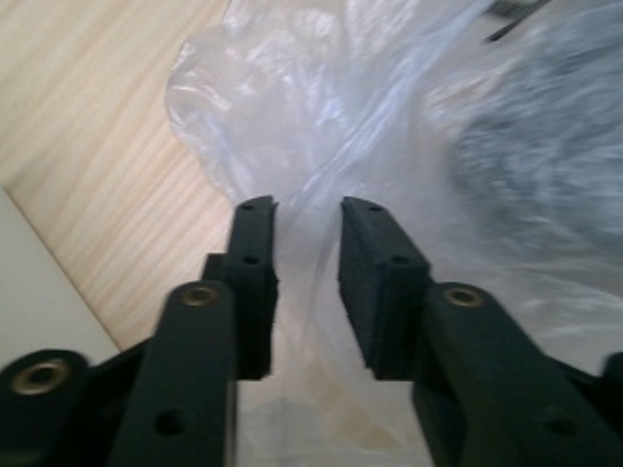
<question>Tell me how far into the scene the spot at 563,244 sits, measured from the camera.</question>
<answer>Approximately 12.3 centimeters.</answer>
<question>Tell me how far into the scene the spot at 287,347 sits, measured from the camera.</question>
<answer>Approximately 15.3 centimeters.</answer>
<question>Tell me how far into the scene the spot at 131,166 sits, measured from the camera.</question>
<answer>Approximately 18.8 centimeters.</answer>
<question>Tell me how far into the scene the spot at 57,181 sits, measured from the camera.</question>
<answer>Approximately 19.6 centimeters.</answer>
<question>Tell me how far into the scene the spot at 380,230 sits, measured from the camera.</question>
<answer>Approximately 9.3 centimeters.</answer>
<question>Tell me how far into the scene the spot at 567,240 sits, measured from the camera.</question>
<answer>Approximately 12.2 centimeters.</answer>
